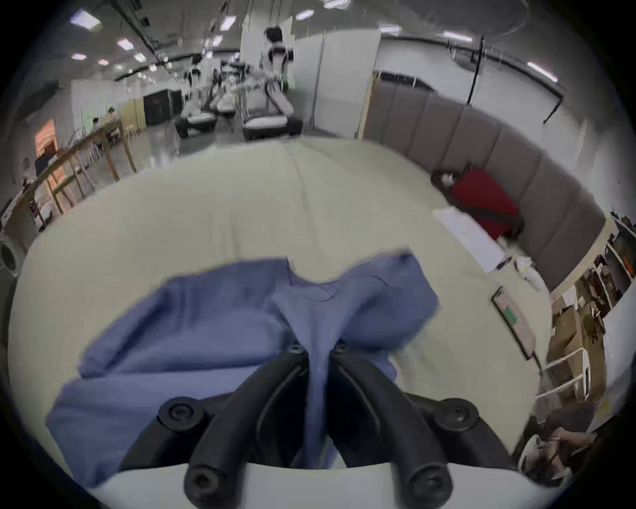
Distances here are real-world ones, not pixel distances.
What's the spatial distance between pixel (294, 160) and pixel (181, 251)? I'd say 0.431 meters.
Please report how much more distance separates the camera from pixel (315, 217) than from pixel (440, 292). Something like 0.082 meters.
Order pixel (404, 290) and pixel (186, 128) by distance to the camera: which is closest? Going with pixel (404, 290).
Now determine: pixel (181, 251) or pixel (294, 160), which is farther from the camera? Pixel (294, 160) is further.
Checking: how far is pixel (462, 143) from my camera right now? Its depth is about 0.457 meters.
